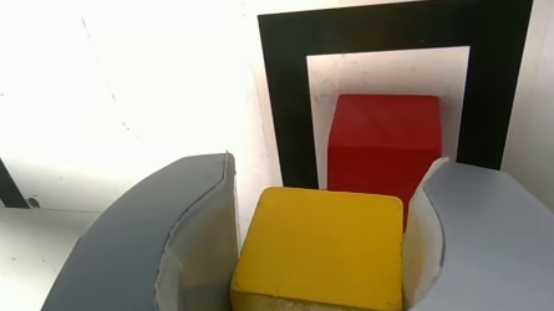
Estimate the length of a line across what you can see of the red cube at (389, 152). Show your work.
Physical span ≈ 3.9 cm
Edges: (329, 149), (440, 155)
Apparent span = √((440 - 329)² + (155 - 149)²) = 111 px
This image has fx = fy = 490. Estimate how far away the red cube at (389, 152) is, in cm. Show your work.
Depth = focal length · physical span / apparent span = 490 · 3.9 / 111 = 17.2 cm
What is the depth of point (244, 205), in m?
0.264
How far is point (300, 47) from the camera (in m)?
0.197
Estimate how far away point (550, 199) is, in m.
0.213
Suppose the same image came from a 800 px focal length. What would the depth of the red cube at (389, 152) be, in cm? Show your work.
Depth = focal length · physical span / apparent span = 800 · 3.9 / 111 = 28.1 cm
